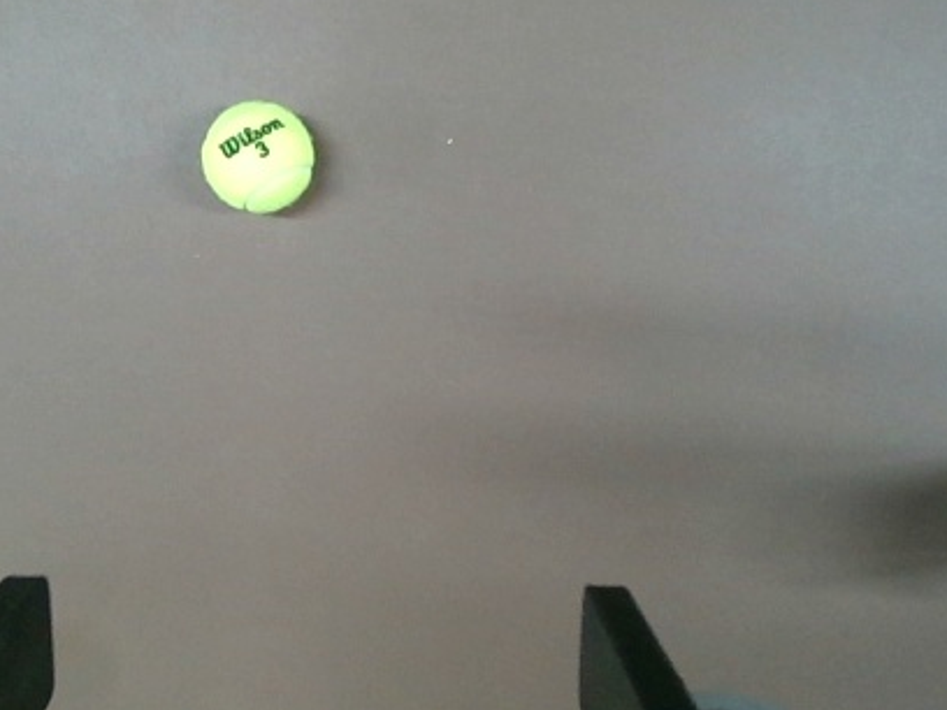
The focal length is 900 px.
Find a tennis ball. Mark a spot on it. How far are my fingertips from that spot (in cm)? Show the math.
Where the fingertips would meet: at (317, 635), depth: about 16.4 cm
Tennis ball: at (256, 147), depth: about 53.6 cm
Forward = object depth - fingertip depth = 53.6 - 16.4 = 37.2 cm
Right of the fingertips: about -6.0 cm
Down from the fingertips: about -15.0 cm
Distance = sqrt(forward^2 + right^2 + down^2) = sqrt(37.2^2 + (-6.0)^2 + (-15.0)^2) = 40.6 cm
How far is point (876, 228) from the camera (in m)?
0.596
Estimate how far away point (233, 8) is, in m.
0.581
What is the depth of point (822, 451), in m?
0.614
